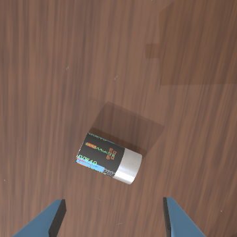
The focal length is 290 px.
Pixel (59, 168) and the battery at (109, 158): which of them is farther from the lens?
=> pixel (59, 168)
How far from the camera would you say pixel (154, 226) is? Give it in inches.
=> approx. 13.5 inches
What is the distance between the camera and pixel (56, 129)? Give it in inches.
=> approx. 12.2 inches
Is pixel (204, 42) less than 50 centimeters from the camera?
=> yes
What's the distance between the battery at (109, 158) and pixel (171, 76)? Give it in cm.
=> approx. 10.1 centimeters
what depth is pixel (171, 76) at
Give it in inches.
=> approx. 11.1 inches
